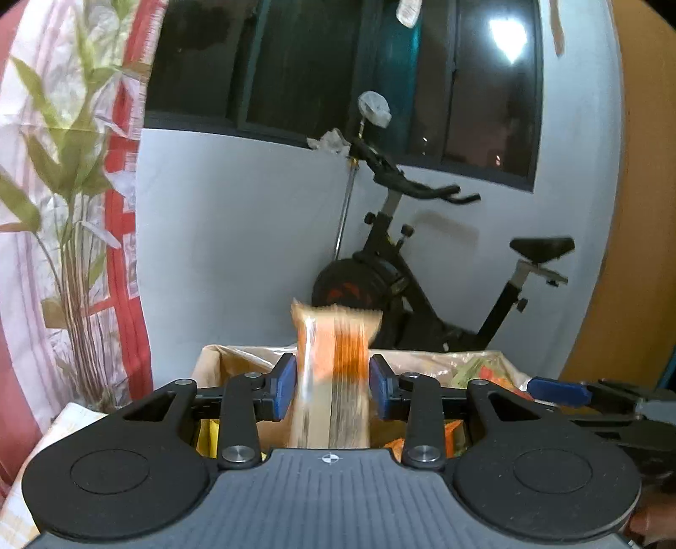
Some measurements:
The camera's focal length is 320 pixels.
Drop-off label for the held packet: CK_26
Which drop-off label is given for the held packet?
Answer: CK_26
Is it more than 0.5 metres from the camera to the exercise bike at column 414, row 290? Format: JSON
Answer: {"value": true}
Give the 3D distance separating the exercise bike at column 414, row 290 and the long orange snack bar at column 334, row 371. [m] Format: JSON
Answer: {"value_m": 1.102}
Measure how far the spot at column 486, row 273 and the spot at column 211, row 359 are from each other. [m] Format: JSON
Answer: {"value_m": 1.258}
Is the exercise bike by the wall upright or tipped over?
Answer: Upright
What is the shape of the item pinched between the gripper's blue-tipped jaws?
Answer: It is a tall, narrow rectangle standing on end.
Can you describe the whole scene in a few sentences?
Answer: A black and grey gripper with blue pads holds a packaged item in front of a lined container with colourful packets inside. Behind it, an exercise bike stands against a pale wall under dark windows. A curtain with a plant print hangs on the left, and a brown panel is on the right.
